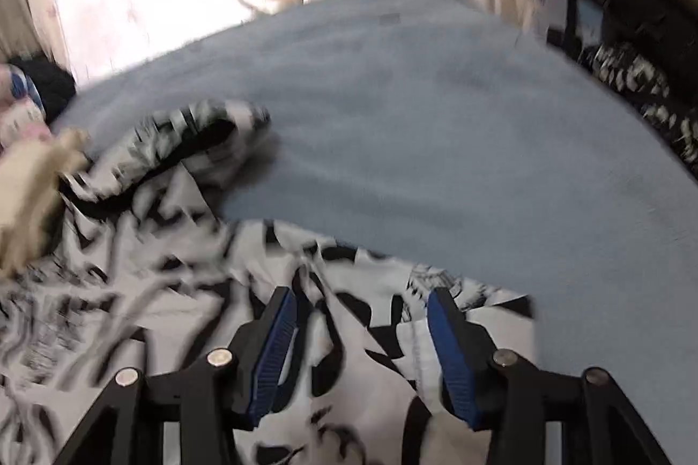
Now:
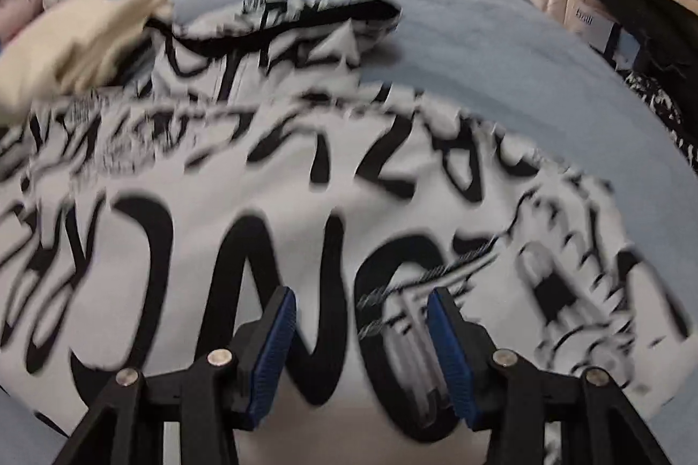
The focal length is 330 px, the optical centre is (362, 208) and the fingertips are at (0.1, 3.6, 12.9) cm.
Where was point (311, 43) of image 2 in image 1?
[165, 194]
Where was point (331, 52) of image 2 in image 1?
[174, 208]
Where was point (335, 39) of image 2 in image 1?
[176, 190]
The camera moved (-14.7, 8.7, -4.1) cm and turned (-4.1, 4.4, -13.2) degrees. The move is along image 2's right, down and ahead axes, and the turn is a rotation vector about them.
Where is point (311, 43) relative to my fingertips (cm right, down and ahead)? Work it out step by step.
Match in image 1: (165, 194)
Lens distortion: too large to triangulate
Depth by eye ≈ 29.3 cm
Right of the camera ≈ -5.0 cm
Down from the camera ≈ -16.3 cm
From the fingertips = (right, down, depth) - fingertips = (-5.0, -16.3, 29.3) - (0.1, 3.6, 12.9) = (-5.1, -19.9, 16.4) cm
Between the fingers? no
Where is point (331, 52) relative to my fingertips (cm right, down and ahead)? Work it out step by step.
Match in image 1: (174, 208)
Lens distortion: too large to triangulate
Depth by eye ≈ 28.2 cm
Right of the camera ≈ -2.9 cm
Down from the camera ≈ -14.6 cm
From the fingertips = (right, down, depth) - fingertips = (-2.9, -14.6, 28.2) - (0.1, 3.6, 12.9) = (-3.0, -18.2, 15.3) cm
Between the fingers? no
